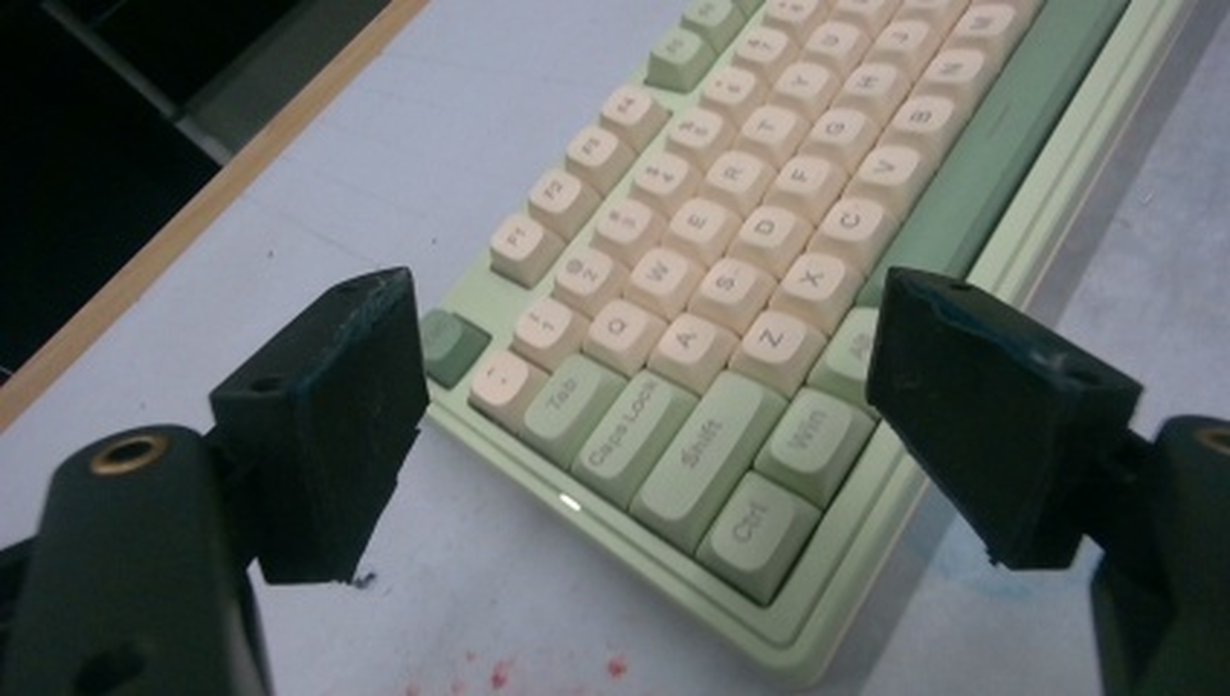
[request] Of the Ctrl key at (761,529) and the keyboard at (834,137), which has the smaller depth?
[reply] the Ctrl key
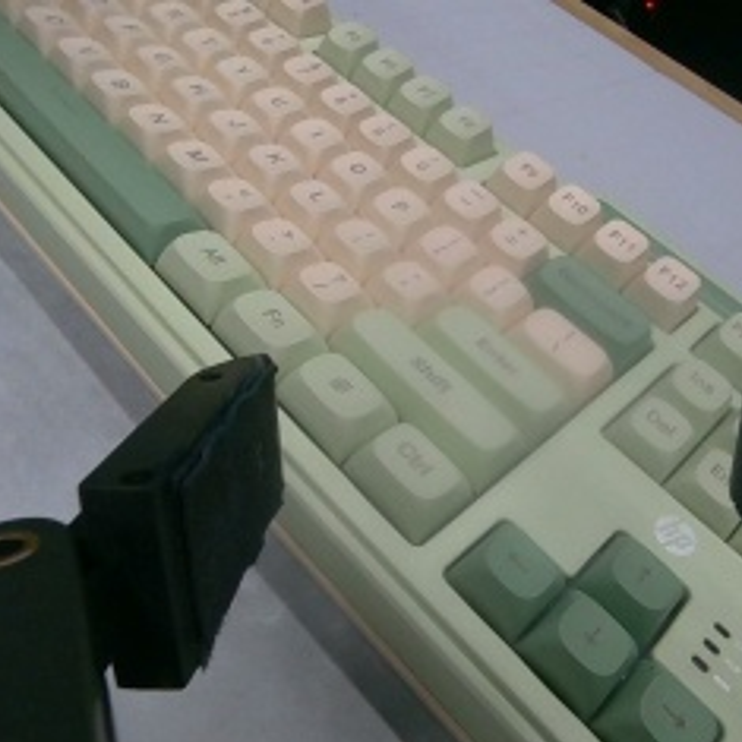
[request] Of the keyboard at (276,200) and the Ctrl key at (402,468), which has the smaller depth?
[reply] the Ctrl key
